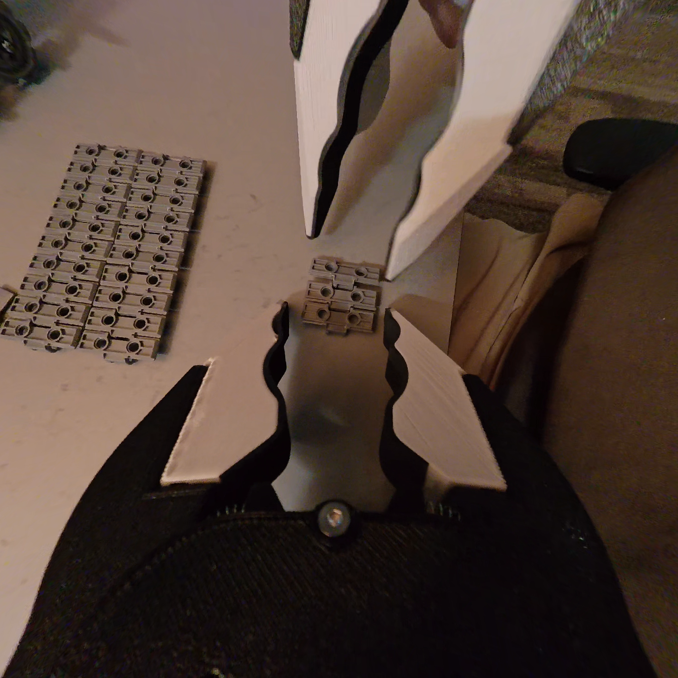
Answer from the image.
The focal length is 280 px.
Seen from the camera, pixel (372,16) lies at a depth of 9cm.
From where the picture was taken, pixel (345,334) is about 15cm away.
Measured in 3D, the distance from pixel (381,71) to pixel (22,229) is 21cm.
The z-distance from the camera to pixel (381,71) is 12cm.
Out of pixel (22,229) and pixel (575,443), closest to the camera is pixel (575,443).
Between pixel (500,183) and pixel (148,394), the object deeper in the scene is pixel (500,183).
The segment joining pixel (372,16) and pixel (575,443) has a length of 18cm.
